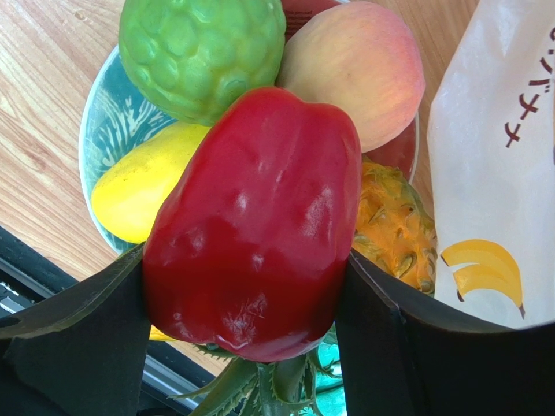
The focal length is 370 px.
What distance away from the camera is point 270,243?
0.107 metres

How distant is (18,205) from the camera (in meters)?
0.239

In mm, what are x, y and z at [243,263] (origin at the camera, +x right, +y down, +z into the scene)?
(-10, 16, 106)

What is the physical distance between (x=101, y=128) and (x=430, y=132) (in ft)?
0.586

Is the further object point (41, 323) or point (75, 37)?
point (75, 37)

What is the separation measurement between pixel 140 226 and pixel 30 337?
149mm

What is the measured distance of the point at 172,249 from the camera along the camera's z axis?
10.7cm

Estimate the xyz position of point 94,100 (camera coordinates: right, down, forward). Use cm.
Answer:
(-10.0, -5.9, 19.5)

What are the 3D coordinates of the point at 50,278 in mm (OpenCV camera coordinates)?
(-179, 56, 278)

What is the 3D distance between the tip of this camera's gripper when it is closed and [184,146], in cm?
7.3

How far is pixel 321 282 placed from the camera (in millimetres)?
113

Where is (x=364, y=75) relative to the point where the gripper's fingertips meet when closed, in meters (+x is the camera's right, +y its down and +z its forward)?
(0.052, -0.073, 0.013)

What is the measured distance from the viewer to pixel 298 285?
11.0 centimetres

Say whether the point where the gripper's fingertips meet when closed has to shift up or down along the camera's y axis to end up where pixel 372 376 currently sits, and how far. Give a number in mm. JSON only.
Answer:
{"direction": "down", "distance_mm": 24}

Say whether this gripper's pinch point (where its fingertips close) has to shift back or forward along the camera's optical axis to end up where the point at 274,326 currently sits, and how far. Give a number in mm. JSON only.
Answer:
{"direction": "back", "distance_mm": 38}

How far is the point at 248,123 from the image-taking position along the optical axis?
0.110m

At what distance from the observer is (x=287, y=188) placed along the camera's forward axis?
108 mm

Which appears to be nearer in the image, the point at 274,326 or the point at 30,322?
the point at 30,322

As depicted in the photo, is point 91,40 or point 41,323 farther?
point 91,40

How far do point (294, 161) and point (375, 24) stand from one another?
0.091 meters

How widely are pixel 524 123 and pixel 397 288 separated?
9.5 centimetres

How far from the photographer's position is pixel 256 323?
110 millimetres

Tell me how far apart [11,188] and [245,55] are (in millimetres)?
193

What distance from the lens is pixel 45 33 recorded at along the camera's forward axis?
0.197 metres

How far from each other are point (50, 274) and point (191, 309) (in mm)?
227

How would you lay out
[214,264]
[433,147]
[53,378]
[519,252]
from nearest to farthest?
[53,378]
[214,264]
[519,252]
[433,147]

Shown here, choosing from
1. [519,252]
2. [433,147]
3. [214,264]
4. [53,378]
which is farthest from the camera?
[433,147]
